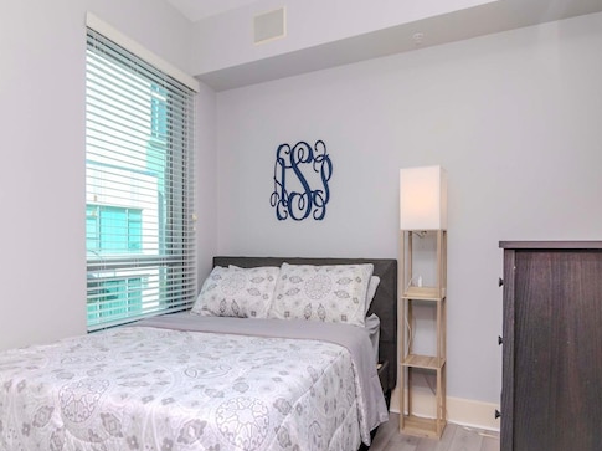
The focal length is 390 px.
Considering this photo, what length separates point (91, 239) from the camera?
2336 millimetres

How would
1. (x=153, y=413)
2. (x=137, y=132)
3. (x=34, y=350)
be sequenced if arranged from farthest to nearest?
(x=137, y=132) > (x=34, y=350) > (x=153, y=413)

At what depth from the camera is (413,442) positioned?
7.36ft

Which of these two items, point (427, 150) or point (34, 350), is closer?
point (34, 350)

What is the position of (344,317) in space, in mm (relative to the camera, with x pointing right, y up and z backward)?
(267, -568, -2365)

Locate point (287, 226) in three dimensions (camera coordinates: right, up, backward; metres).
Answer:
(-0.11, -0.02, -3.14)

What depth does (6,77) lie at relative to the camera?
1938 millimetres

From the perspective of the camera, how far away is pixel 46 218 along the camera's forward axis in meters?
2.07

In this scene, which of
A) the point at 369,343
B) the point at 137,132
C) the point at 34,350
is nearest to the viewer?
the point at 34,350

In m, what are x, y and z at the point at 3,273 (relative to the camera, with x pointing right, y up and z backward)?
(-1.41, -0.23, -1.87)

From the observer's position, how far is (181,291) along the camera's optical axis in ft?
10.1

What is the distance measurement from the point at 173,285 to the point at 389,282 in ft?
5.29

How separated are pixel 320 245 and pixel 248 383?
1792 mm

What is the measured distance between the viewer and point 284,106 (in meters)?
3.19

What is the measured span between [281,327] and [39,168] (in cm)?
151

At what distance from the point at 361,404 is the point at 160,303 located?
66.4 inches

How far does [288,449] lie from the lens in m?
1.14

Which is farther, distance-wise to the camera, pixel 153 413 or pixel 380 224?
pixel 380 224

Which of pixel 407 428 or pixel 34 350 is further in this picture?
pixel 407 428

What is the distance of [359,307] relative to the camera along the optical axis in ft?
7.83

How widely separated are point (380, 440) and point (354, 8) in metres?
2.71

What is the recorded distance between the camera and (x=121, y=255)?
8.32 feet

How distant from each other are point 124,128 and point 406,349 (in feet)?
7.74
